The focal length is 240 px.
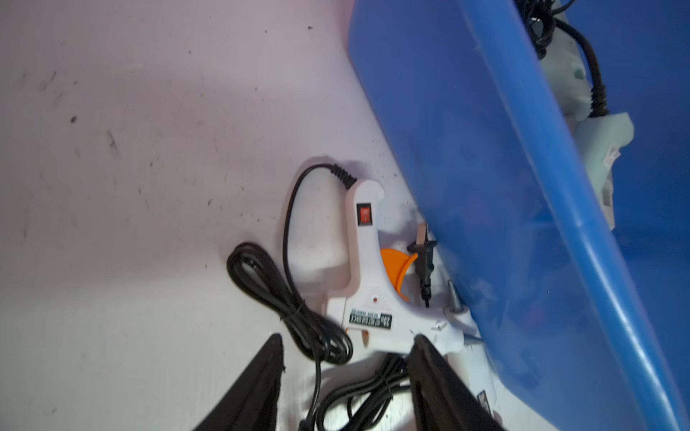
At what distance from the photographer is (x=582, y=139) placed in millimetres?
181

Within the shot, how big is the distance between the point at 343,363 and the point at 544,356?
0.425 feet

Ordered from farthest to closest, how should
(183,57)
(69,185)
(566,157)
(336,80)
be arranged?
(336,80), (183,57), (69,185), (566,157)

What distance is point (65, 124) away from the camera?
5.47 inches

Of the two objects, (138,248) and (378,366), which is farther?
(378,366)

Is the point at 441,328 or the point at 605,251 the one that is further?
the point at 441,328

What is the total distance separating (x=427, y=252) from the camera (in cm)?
18.7

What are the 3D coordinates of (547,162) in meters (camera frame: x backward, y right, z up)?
(-0.092, 0.077, 0.017)

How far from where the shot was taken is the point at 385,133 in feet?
0.67

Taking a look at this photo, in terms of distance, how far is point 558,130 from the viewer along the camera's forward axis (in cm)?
9.1

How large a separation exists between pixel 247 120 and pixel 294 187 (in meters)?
0.06

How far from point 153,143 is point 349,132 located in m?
0.13

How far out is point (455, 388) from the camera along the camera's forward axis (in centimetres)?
6.6

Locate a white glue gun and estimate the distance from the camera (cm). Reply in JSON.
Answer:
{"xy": [367, 295], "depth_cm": 16.4}

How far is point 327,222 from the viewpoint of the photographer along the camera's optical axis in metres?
0.18

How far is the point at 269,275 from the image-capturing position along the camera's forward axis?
0.16 metres

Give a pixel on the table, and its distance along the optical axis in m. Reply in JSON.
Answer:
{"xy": [130, 187], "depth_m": 0.145}

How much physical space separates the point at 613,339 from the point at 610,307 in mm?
14

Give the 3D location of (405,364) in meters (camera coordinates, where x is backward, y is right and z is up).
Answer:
(-0.182, 0.045, -0.109)

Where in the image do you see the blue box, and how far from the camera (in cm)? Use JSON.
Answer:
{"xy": [484, 168], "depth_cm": 12.7}
